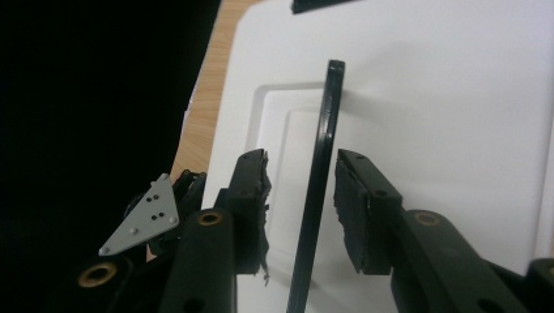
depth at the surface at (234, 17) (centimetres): 43.9
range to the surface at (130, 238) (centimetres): 25.7
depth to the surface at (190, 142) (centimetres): 46.9
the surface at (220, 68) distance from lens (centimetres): 44.6
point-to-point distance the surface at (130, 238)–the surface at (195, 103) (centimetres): 27.2
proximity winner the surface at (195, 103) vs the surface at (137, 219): surface at (137, 219)
